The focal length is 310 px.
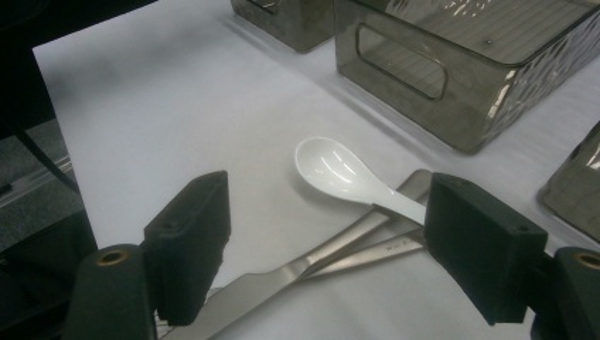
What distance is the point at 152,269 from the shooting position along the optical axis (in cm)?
6.6

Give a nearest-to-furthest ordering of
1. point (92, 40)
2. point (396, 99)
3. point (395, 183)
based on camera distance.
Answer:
point (395, 183)
point (396, 99)
point (92, 40)

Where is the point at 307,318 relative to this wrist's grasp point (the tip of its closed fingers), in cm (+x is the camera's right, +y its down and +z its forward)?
(-0.4, 7.6, 5.8)

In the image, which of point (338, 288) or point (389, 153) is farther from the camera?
point (389, 153)

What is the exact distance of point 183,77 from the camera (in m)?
0.328

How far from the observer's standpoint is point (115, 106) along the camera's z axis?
0.312 metres

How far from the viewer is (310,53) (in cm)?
32.5

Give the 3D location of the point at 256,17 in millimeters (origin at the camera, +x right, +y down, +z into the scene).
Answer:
(-49, -175, 353)

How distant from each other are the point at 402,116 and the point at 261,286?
0.569 ft

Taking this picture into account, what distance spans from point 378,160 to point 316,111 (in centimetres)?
7.5

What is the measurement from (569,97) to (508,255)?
257 mm

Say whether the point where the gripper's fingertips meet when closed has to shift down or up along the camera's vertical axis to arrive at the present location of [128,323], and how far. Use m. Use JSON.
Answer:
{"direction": "down", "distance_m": 0.018}

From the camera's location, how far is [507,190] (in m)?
0.202

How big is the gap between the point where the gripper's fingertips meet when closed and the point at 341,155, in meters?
0.113

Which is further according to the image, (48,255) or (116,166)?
(48,255)

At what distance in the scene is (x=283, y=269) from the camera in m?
0.175

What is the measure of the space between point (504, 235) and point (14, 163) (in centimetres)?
170.4

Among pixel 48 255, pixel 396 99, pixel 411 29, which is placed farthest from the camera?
pixel 48 255

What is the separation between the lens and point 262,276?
174mm

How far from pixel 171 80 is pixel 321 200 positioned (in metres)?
0.222

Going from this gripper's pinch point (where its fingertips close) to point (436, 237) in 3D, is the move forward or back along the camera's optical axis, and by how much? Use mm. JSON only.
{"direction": "back", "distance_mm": 21}

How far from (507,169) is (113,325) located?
23.9cm

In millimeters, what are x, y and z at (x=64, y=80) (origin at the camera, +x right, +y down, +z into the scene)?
(-275, -105, 357)

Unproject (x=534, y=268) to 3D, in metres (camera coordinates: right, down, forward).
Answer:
(0.050, 0.021, 0.066)

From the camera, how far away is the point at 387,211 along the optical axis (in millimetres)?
189

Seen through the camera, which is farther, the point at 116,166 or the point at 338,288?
the point at 116,166

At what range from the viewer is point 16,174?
4.007 feet
